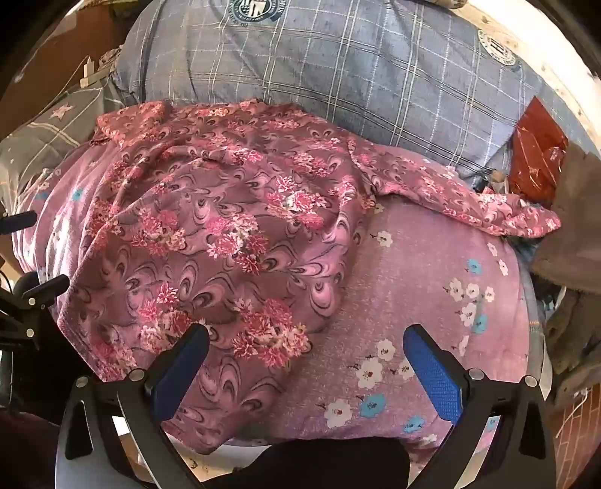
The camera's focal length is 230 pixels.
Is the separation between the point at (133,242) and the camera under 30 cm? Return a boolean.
True
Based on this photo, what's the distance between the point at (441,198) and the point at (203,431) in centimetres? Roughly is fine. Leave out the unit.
36
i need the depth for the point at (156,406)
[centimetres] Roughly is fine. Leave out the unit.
5
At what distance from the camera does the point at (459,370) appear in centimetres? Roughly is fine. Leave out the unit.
6
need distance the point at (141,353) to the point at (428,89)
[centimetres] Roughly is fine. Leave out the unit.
57
